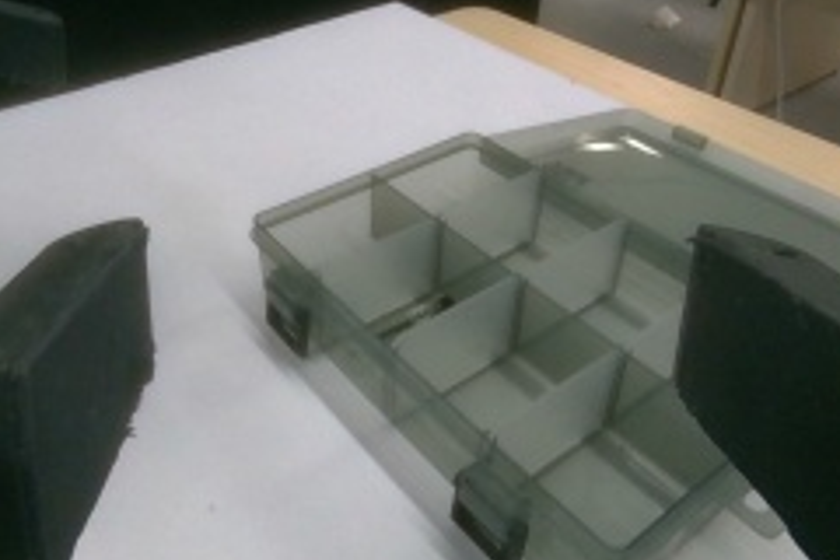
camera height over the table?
About 228mm.
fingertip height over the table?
About 159mm.
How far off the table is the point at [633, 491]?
About 0mm.
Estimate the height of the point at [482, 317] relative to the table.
About 32mm.
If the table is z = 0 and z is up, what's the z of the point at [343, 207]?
About 29mm.
